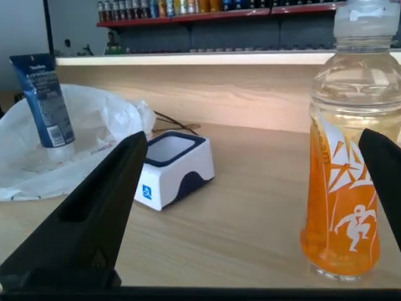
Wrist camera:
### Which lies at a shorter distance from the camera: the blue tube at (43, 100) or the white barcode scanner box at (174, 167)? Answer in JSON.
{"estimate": "white barcode scanner box"}

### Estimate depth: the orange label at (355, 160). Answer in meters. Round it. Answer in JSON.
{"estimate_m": 0.19}

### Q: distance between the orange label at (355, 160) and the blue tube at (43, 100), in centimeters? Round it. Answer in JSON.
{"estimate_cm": 54}

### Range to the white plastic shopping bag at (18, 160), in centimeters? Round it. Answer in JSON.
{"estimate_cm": 52}

